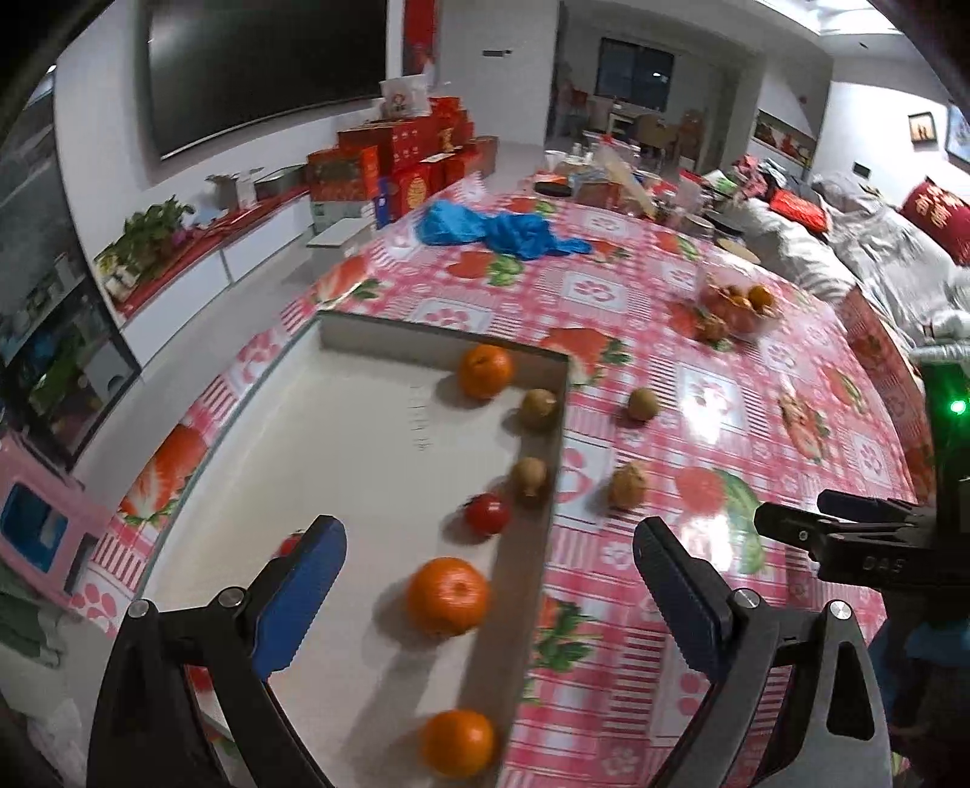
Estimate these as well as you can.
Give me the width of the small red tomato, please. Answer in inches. 1.0 inches.
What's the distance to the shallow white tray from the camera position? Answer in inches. 9.5 inches.
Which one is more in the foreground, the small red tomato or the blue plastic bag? The small red tomato.
